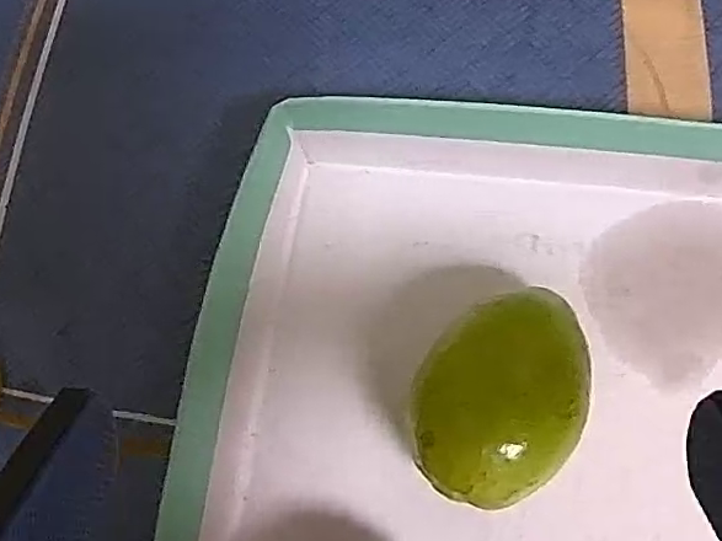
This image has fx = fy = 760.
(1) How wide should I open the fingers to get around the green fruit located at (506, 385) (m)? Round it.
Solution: 0.04 m
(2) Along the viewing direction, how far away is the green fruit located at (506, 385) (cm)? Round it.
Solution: 15 cm
